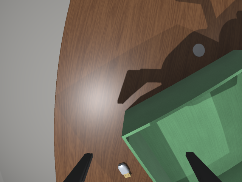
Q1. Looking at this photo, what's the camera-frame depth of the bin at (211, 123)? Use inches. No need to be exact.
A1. Estimated at 10 in.

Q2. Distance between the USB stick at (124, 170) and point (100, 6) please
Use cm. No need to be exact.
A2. About 28 cm apart.

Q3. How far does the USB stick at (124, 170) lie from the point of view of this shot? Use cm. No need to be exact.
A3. Approximately 28 cm.

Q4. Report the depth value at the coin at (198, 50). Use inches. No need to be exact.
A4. Close to 9 in.

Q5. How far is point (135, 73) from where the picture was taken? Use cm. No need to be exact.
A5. Point (135, 73) sits about 25 cm away.

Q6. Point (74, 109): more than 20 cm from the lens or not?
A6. Yep.

